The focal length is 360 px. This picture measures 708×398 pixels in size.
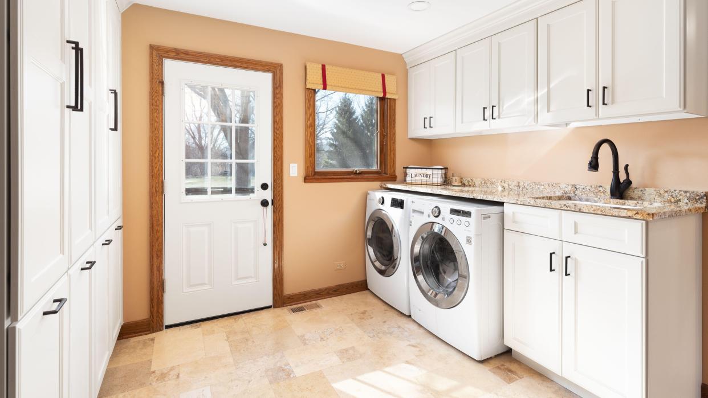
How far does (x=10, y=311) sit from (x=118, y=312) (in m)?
1.75

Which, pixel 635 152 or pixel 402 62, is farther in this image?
pixel 402 62

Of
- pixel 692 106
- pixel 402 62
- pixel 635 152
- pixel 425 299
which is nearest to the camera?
pixel 692 106

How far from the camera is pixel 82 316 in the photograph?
146cm

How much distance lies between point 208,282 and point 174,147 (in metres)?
1.09

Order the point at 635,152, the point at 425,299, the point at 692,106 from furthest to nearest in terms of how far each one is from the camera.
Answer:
the point at 425,299 > the point at 635,152 > the point at 692,106

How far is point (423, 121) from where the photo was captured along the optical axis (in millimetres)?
3508

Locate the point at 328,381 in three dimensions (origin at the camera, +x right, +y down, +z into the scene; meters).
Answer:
(-0.15, 1.05, 2.07)

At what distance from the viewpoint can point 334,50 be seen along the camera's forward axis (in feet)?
10.9

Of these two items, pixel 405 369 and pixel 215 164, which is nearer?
pixel 405 369

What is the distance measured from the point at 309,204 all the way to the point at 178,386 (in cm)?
170

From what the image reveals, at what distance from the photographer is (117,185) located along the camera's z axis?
2342mm

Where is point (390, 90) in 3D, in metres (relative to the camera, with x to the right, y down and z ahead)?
(0.37, -1.08, 3.57)

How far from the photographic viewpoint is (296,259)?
10.6ft

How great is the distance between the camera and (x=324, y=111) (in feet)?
11.0

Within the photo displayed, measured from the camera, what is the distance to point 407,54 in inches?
141

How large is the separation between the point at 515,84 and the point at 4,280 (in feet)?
9.31

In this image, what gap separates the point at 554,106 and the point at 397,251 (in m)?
1.55

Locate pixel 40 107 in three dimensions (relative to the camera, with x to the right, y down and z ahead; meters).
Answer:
(-0.88, -0.26, 1.01)

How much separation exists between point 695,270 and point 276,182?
2783mm

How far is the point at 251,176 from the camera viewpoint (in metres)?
3.00

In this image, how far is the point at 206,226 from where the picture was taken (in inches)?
112

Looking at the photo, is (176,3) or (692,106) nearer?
(692,106)
